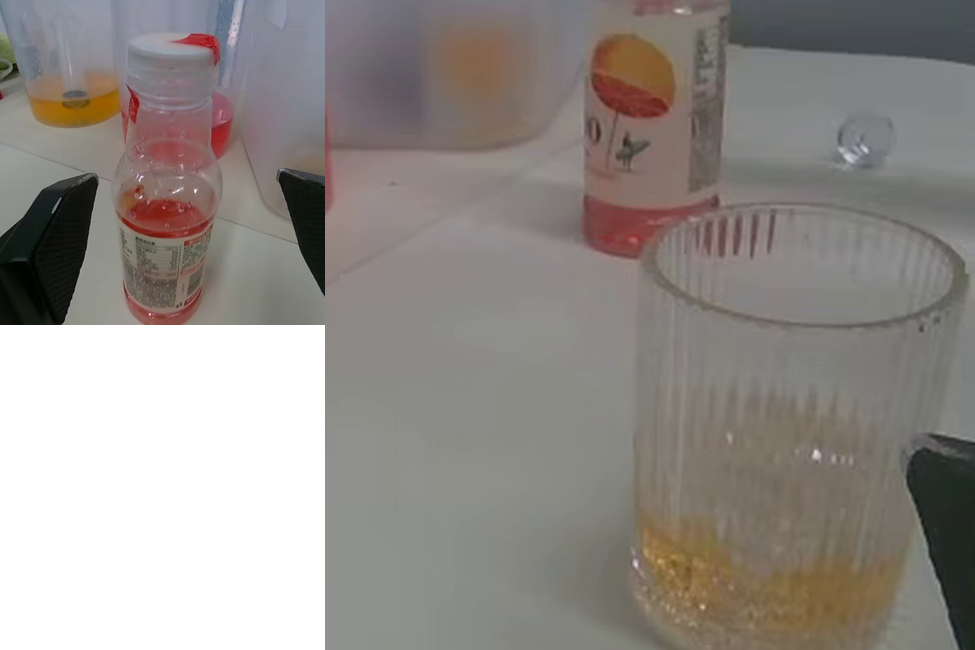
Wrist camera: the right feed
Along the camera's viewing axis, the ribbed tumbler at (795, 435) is 20.5 centimeters out.
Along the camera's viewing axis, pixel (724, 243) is 24.0 centimeters out.
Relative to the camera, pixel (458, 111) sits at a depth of 57.0 centimeters.
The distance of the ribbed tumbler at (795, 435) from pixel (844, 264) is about 5.9 centimeters.
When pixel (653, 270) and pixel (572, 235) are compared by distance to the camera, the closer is pixel (653, 270).
